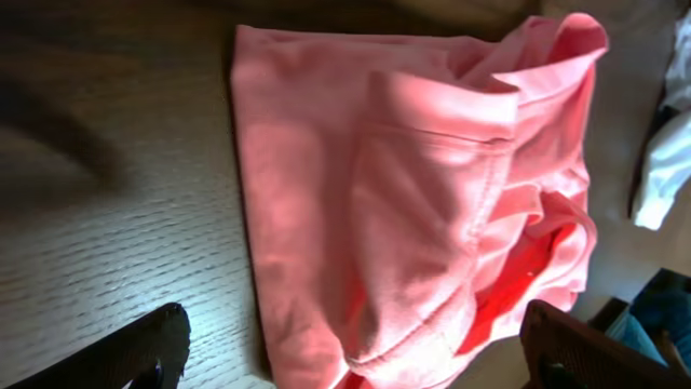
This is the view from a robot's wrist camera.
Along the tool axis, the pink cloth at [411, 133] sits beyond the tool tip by 3.3 centimetres.
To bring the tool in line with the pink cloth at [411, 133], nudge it right.
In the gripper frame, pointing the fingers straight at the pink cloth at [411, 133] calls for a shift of 2.0 centimetres to the right and 4.2 centimetres up.
